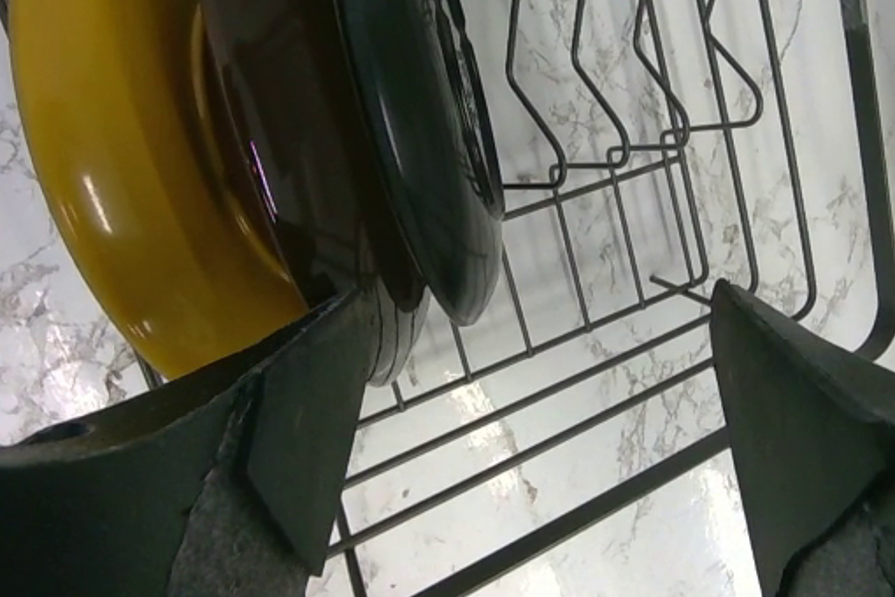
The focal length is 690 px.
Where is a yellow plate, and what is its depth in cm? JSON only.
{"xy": [164, 243], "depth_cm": 14.0}
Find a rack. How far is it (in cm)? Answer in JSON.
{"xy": [632, 155], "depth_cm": 34.7}
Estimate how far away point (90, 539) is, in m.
0.06
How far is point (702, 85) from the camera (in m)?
0.36
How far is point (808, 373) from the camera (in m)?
0.09
